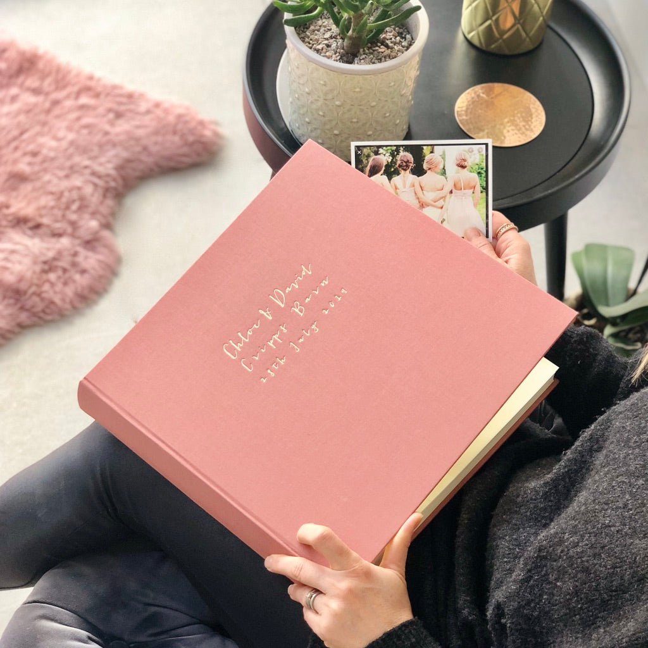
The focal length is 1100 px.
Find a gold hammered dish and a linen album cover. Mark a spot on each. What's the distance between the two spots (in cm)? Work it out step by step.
Gold hammered dish: pixel (500, 114), depth ≈ 133.8 cm
Linen album cover: pixel (323, 362), depth ≈ 101.5 cm
Difference across the image ≈ 36.1 cm
Depth difference = 133.8 − 101.5 = 32.3 cm
Straight-line distance = √(difference across the image² + depth difference²) = √(36.1² + 32.3²) = 48.4 cm
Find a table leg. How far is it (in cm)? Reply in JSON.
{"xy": [556, 254], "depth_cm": 155.9}
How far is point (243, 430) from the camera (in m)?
1.001
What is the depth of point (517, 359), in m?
1.012
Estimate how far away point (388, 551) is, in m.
1.013
